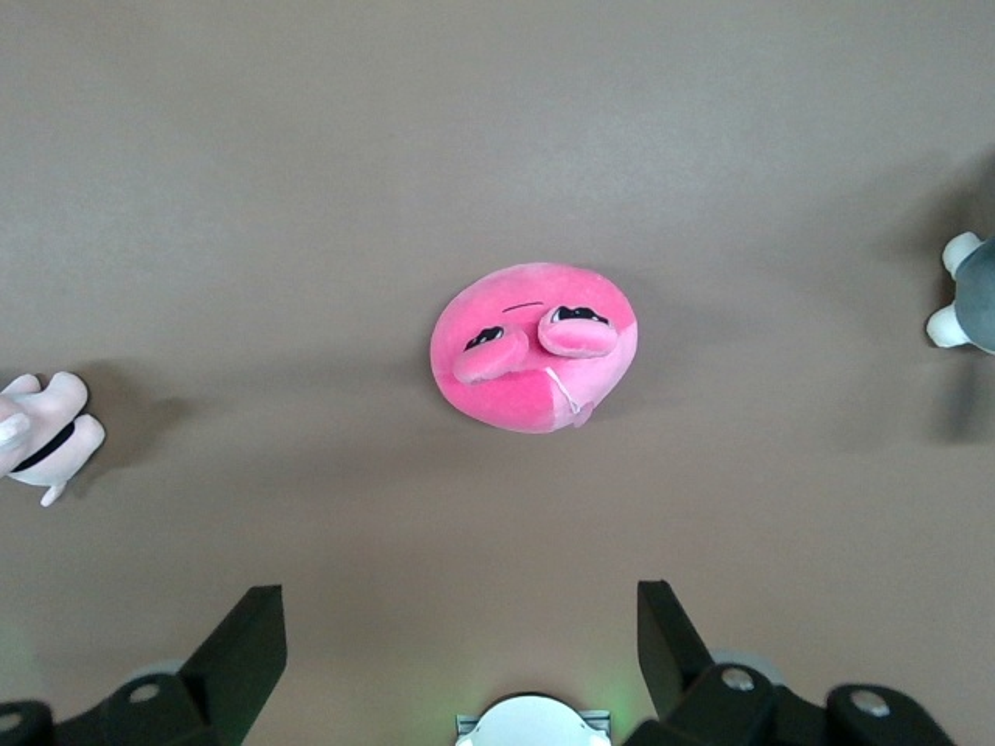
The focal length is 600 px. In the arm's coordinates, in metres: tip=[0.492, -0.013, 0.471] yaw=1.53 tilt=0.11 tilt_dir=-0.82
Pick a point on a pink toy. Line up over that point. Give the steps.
Pink toy: at (534, 342)
Spot straight below the gripper: (515, 371)
Error right in the picture ~ 0.015 m
Error up in the picture ~ 0.023 m
Picture right, in the arm's axes = (cos(yaw), sin(yaw)) = (cos(1.53), sin(1.53)) = (0.041, 0.999)
Picture up, in the arm's axes = (-sin(yaw), cos(yaw)) = (-0.999, 0.041)
Move = error right * picture right + error up * picture up = 0.015 * (0.041, 0.999) + 0.023 * (-0.999, 0.041) = (-0.022, 0.016) m
Goal = tip + move = (0.492, -0.013) + (-0.022, 0.016) = (0.470, 0.003) m
Distance to move = sqrt((-0.022)**2 + 0.016**2) = 0.027 m
Lined up to begin with (within 0.02 m)? 0.027 >= 0.02, so no
